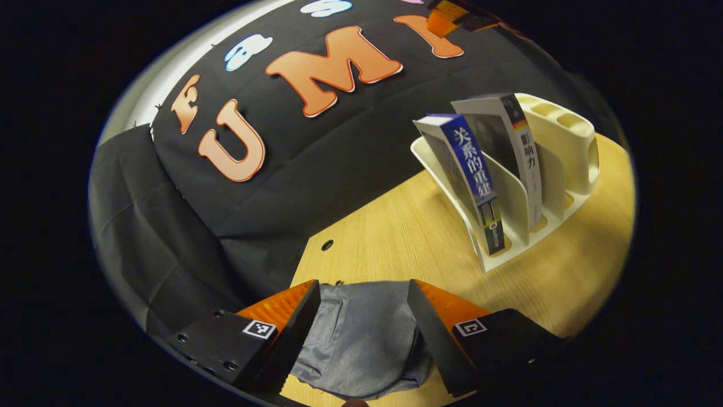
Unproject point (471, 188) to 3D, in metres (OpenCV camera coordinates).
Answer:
(0.131, -0.021, 0.189)

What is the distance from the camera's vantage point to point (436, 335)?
6.8cm

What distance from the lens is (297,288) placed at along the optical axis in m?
0.119

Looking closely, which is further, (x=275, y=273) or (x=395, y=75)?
(x=275, y=273)

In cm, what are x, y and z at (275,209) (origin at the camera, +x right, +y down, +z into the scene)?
(-37.4, 2.7, 73.4)

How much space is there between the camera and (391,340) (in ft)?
0.675

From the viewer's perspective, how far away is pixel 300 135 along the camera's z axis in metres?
0.567

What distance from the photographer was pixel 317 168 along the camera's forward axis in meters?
0.642

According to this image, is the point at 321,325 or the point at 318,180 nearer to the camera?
the point at 321,325

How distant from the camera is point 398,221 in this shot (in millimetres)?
511

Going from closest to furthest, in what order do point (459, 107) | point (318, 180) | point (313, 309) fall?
point (313, 309), point (459, 107), point (318, 180)

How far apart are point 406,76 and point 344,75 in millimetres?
200

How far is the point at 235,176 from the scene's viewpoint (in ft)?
2.117

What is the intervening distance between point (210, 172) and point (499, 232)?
1.021 meters

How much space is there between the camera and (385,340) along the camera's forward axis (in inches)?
8.27

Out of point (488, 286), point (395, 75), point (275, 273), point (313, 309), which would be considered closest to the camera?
point (313, 309)

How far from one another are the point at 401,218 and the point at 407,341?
36.9 centimetres

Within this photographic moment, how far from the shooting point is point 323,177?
2.182ft

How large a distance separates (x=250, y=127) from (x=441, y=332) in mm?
758

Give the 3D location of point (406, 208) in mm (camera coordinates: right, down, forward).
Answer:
(137, 15, 539)

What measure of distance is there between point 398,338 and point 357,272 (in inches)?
9.38

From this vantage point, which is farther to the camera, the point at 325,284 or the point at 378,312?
the point at 325,284

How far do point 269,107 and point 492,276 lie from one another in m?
0.795
